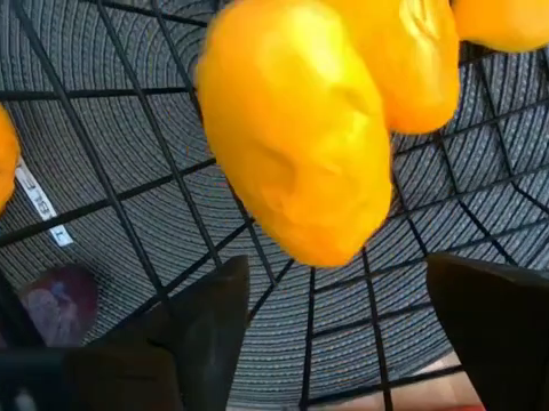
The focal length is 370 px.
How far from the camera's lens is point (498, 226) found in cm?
17.3

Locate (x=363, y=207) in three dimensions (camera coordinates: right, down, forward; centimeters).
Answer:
(3.0, 0.1, 12.2)

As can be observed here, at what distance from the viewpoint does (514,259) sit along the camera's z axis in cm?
17.4

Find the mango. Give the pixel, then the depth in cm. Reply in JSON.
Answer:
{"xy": [310, 150], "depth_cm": 10.3}

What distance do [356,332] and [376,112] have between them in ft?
0.442

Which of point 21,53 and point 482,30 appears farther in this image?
point 21,53

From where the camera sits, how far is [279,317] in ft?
0.676

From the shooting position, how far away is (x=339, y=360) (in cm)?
20.6

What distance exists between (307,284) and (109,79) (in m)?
0.145

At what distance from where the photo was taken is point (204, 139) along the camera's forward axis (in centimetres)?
18.9

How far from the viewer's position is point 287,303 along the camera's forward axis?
203mm

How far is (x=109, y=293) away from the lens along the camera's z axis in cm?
22.1

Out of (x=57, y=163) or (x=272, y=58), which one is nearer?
(x=272, y=58)

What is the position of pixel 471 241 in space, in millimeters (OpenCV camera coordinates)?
(99, 18, 177)

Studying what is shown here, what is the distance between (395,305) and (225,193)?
0.107 metres

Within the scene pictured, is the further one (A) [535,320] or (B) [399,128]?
(B) [399,128]

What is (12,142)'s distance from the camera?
7.27 inches

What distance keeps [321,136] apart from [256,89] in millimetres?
21
